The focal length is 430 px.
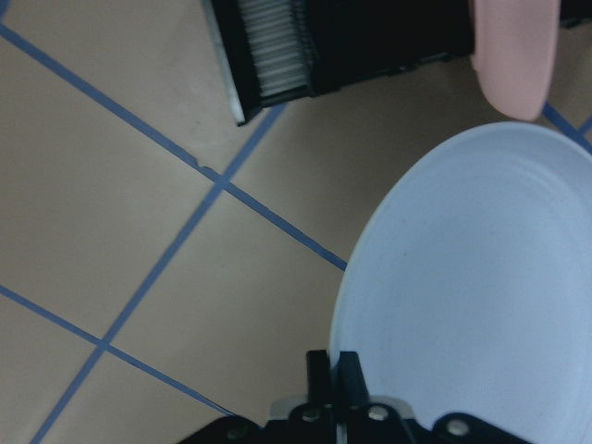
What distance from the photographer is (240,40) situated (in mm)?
335

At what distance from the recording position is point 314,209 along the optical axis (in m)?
0.43

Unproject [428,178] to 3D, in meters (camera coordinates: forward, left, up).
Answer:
(0.190, -0.058, 0.020)

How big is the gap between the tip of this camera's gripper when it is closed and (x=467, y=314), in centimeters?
9.0

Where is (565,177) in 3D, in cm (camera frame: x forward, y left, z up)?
(21.8, -13.6, 2.4)

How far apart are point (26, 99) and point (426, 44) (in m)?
0.35

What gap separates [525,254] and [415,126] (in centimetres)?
20.2

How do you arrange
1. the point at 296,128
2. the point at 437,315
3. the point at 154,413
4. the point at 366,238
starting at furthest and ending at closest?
the point at 154,413
the point at 296,128
the point at 437,315
the point at 366,238

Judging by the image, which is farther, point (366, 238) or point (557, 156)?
point (557, 156)

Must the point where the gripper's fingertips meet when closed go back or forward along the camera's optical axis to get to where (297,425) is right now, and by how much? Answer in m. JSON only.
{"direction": "back", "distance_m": 0.051}

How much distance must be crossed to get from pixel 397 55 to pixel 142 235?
292 millimetres

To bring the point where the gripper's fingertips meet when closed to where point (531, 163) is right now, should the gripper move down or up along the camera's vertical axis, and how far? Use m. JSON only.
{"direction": "up", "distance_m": 0.087}

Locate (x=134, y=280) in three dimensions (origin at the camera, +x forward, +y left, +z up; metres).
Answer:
(0.452, 0.172, -0.060)

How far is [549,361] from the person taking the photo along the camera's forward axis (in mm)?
234

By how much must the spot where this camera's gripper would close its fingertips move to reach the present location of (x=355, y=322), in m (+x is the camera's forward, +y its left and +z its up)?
(0.022, -0.012, 0.016)

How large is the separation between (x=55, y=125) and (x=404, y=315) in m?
0.36

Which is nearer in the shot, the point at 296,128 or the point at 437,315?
the point at 437,315

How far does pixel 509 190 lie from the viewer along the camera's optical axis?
214mm

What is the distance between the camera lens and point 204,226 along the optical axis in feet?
1.42

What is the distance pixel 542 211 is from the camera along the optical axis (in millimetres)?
226

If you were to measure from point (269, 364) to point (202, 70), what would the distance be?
1.066 feet

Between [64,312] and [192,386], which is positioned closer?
[64,312]

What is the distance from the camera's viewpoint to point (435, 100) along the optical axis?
0.39 meters

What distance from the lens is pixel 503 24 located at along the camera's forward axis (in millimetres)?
217

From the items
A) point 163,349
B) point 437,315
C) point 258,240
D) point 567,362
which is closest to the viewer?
point 437,315

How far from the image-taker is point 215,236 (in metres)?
0.44

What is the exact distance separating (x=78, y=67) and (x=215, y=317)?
10.94 inches
